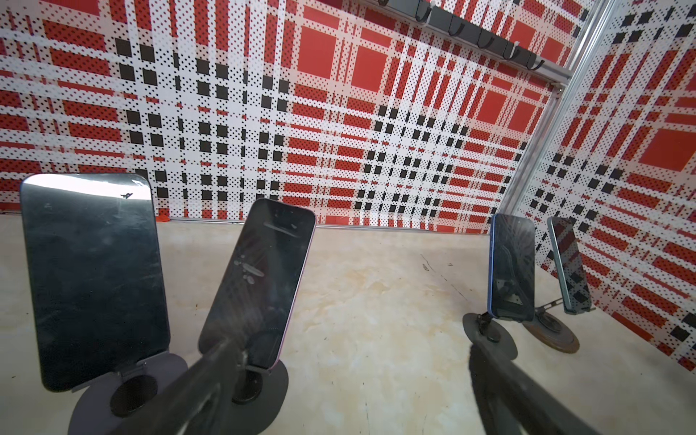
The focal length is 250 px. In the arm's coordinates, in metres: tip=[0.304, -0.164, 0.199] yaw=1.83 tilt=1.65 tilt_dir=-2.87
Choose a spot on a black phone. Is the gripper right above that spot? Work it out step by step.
Black phone: at (247, 318)
Going straight down, the gripper lands: below the image
Gap right in the image: about -0.075 m
Gap up in the image: about 0.108 m
Image right, in the arm's axes = (cos(yaw), sin(yaw)) = (cos(1.83), sin(1.83)) = (-0.256, 0.967)
Image up, in the arm's axes = (-sin(yaw), cos(yaw)) = (-0.967, -0.256)
Move = gap right * image right + gap up * image up = -0.075 * (-0.256, 0.967) + 0.108 * (-0.967, -0.256) = (-0.085, -0.100) m
New position = tip + move = (0.304, -0.164) + (-0.085, -0.100) = (0.219, -0.264) m
Length of the move = sqrt((-0.085)^2 + (-0.100)^2) = 0.131 m
Lined up (within 0.02 m)? 0.131 >= 0.02, so no
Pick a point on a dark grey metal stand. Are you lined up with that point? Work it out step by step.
Dark grey metal stand: at (482, 330)
Going straight down, the gripper lands: below the image
Gap right in the image: about 0.257 m
Gap up in the image: about 0.233 m
Image right, in the arm's axes = (cos(yaw), sin(yaw)) = (cos(1.83), sin(1.83)) = (-0.256, 0.967)
Image up, in the arm's axes = (-sin(yaw), cos(yaw)) = (-0.967, -0.256)
Move = gap right * image right + gap up * image up = 0.257 * (-0.256, 0.967) + 0.233 * (-0.967, -0.256) = (-0.291, 0.189) m
New position = tip + move = (0.304, -0.164) + (-0.291, 0.189) = (0.013, 0.025) m
Length of the move = sqrt((-0.291)^2 + 0.189^2) = 0.347 m
Lined up (within 0.02 m)? 0.347 >= 0.02, so no
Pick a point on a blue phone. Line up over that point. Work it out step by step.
Blue phone: at (511, 260)
Going straight down, the gripper lands: below the image
Gap right in the image: about 0.263 m
Gap up in the image: about 0.249 m
Image right, in the arm's axes = (cos(yaw), sin(yaw)) = (cos(1.83), sin(1.83)) = (-0.256, 0.967)
Image up, in the arm's axes = (-sin(yaw), cos(yaw)) = (-0.967, -0.256)
Move = gap right * image right + gap up * image up = 0.263 * (-0.256, 0.967) + 0.249 * (-0.967, -0.256) = (-0.308, 0.191) m
New position = tip + move = (0.304, -0.164) + (-0.308, 0.191) = (-0.004, 0.027) m
Length of the move = sqrt((-0.308)^2 + 0.191^2) = 0.362 m
Lined up to begin with (within 0.02 m)? 0.362 >= 0.02, so no
